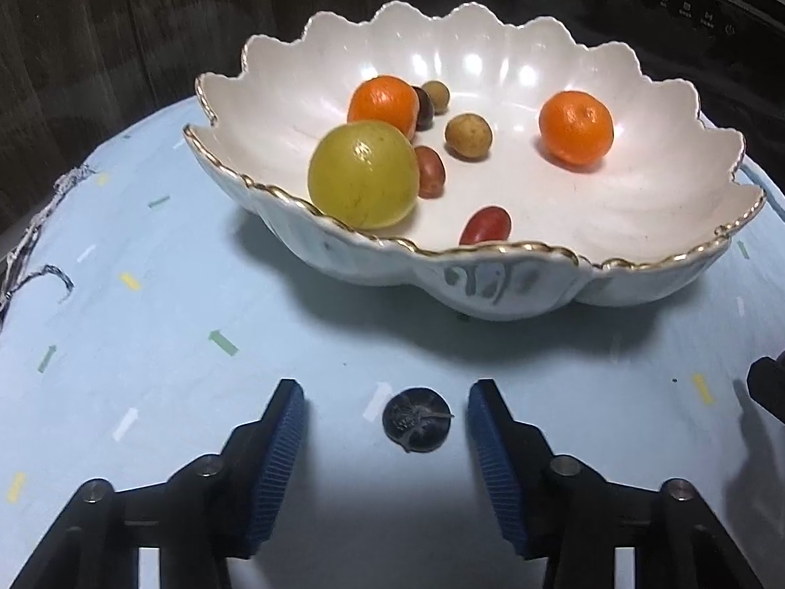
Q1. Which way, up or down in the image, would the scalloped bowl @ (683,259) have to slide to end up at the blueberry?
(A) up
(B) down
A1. (B)

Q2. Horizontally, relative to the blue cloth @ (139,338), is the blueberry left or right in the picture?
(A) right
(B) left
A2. (A)

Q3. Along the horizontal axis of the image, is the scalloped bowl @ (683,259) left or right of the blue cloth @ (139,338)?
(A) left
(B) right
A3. (B)

